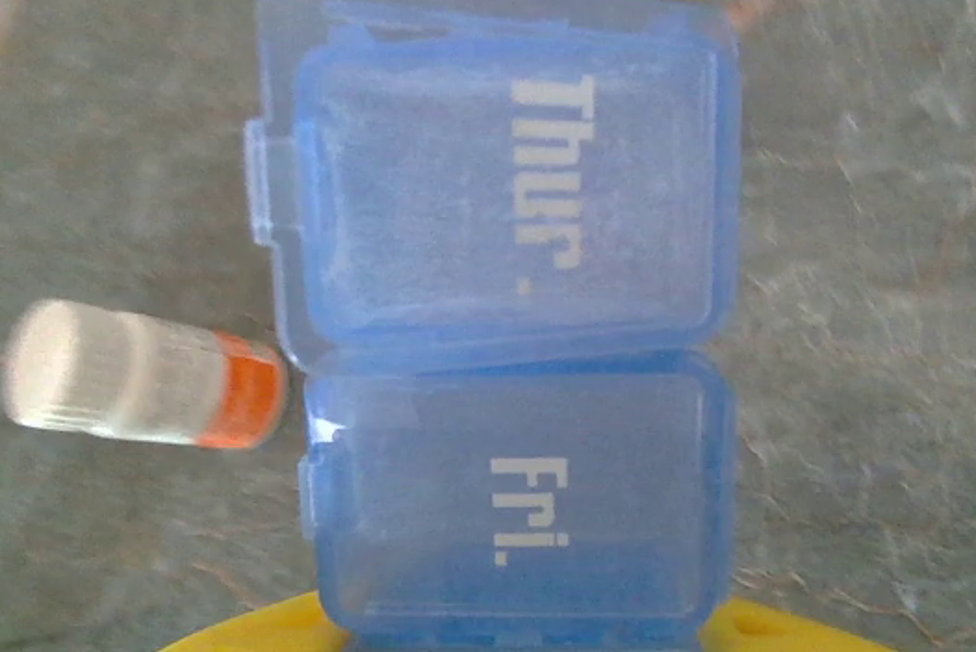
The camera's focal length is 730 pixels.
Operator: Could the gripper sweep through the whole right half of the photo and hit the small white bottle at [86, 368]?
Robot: no
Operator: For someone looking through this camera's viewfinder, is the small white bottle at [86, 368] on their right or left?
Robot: left
